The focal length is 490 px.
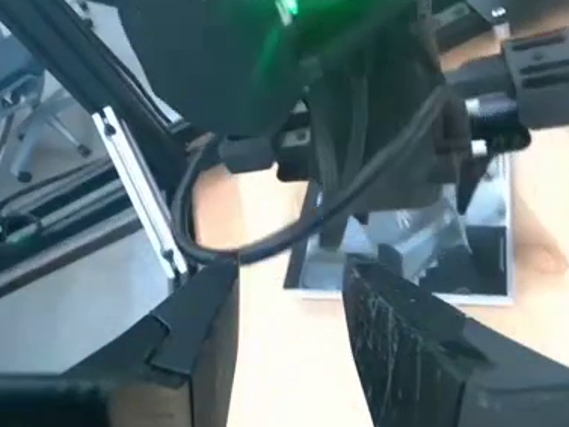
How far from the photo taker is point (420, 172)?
0.20m

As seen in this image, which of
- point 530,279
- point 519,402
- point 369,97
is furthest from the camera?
point 530,279

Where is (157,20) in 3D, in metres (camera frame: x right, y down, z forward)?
(-0.040, -0.061, 0.150)

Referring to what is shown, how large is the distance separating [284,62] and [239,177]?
11.62 inches

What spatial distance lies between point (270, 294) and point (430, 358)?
11.21 inches

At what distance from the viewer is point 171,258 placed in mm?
407

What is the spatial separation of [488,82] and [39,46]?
0.31m

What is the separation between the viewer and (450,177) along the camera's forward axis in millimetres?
213

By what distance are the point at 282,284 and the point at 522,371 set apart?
294 millimetres

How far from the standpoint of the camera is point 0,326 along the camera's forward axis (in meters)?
1.60

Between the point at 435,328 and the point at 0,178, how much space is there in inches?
96.74

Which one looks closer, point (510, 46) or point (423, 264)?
point (510, 46)

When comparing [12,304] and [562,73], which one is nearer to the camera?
[562,73]

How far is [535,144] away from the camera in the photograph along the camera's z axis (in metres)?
0.33

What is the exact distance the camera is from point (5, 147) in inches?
88.24

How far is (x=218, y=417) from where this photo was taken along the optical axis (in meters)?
0.08

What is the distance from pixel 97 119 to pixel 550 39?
12.90 inches

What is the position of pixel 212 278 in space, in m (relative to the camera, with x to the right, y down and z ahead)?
(-0.014, 0.012, 0.090)

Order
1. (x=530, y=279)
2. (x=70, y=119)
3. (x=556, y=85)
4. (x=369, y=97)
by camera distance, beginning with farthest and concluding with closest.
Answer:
1. (x=70, y=119)
2. (x=530, y=279)
3. (x=556, y=85)
4. (x=369, y=97)

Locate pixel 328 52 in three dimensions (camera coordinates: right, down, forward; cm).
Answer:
(1.4, -5.2, 15.6)

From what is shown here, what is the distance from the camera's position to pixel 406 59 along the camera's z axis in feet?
0.60

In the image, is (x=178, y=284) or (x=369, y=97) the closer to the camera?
(x=369, y=97)

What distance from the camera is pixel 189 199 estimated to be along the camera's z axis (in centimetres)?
44.8
